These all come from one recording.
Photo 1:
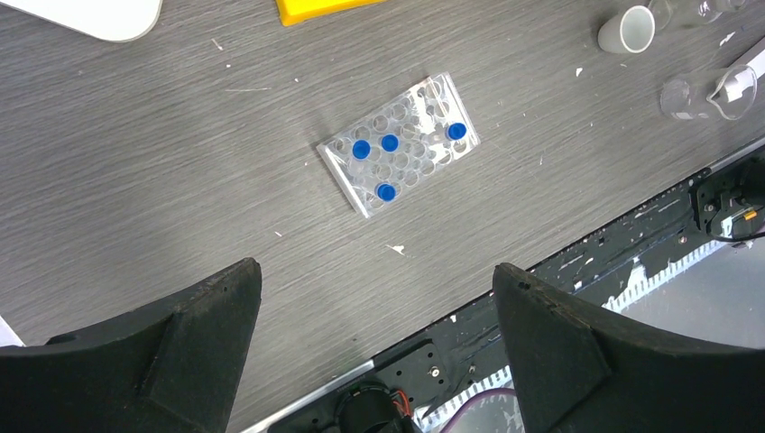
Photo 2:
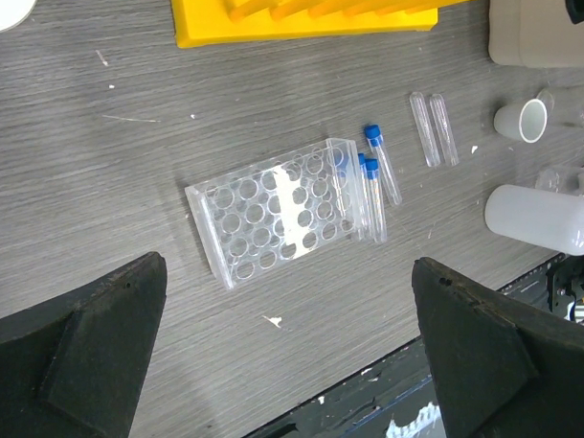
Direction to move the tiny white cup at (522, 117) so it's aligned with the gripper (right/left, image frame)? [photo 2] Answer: left
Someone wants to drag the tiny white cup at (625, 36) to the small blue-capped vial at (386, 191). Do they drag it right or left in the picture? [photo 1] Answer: left
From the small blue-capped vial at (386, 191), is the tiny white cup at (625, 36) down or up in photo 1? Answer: up
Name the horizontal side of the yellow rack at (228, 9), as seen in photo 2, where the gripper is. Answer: right
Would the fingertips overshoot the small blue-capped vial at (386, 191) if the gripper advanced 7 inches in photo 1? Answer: yes
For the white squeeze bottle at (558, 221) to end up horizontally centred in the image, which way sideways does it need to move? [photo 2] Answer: left
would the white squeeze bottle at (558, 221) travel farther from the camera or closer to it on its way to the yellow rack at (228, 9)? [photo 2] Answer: closer
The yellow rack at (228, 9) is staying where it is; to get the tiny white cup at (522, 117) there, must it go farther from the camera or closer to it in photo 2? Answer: closer
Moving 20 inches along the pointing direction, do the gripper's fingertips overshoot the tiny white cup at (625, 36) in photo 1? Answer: yes
